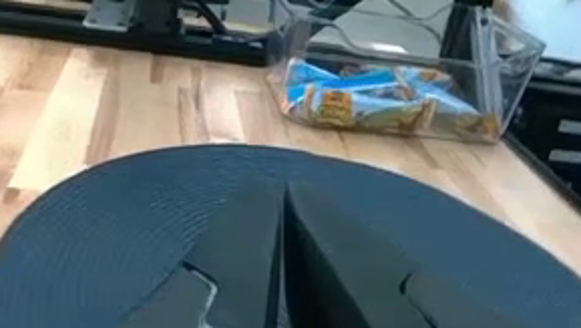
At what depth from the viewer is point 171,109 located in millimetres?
734

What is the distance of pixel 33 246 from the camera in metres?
0.459

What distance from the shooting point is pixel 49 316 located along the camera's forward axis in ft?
1.312

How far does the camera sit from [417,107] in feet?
2.628

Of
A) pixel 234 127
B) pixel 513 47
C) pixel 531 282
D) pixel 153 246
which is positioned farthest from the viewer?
pixel 513 47

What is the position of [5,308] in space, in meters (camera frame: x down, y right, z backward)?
(0.090, -0.178, -0.399)

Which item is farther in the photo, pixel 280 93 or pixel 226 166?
pixel 280 93

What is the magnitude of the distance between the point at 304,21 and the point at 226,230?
0.707 metres

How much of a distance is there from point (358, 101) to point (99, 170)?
0.336 m

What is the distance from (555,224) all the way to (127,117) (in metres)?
0.451

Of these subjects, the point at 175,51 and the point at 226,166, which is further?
the point at 175,51

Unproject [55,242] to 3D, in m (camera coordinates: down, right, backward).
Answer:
(0.057, -0.172, -0.467)

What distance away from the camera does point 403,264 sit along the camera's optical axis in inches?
3.10

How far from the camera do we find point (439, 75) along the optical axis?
30.98 inches

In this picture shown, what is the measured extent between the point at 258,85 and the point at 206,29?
160 millimetres

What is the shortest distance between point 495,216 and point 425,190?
2.82 inches

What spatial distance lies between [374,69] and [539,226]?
0.252m

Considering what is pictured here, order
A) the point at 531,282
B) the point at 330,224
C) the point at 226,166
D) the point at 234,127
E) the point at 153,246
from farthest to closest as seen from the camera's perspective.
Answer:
the point at 234,127
the point at 226,166
the point at 531,282
the point at 153,246
the point at 330,224

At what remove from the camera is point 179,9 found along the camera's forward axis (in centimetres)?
90.4

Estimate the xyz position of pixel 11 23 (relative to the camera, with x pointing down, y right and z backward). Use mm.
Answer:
(-195, -390, -859)

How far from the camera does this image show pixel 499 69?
81.6 cm

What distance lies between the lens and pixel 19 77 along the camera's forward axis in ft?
2.373
